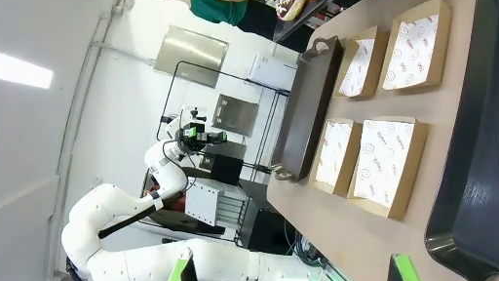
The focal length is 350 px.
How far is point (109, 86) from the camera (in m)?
3.795
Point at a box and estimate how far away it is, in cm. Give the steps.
Pixel: (377, 155)
Edge pixels: (375, 214), (398, 117)
Span in pixels = sqrt((398 - 375)^2 + (214 - 117)^2) = 100 px
Real span ≈ 15.1 cm
Distance = focal length * real span / span in pixels = 350 * 15.1 / 100 = 52.9 cm
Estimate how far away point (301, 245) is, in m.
1.062
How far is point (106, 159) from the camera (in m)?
3.798
